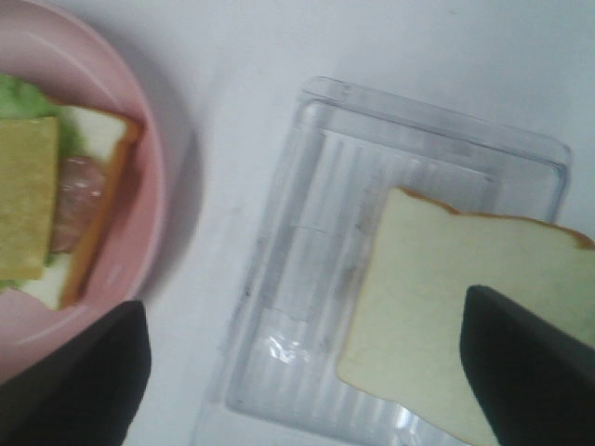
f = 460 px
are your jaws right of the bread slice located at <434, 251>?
no
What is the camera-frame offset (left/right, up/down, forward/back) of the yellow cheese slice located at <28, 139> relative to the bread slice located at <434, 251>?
left 20.0 cm, up 5.5 cm, forward 0.7 cm
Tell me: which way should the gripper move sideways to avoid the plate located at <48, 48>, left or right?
right
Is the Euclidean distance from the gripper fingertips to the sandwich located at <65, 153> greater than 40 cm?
no
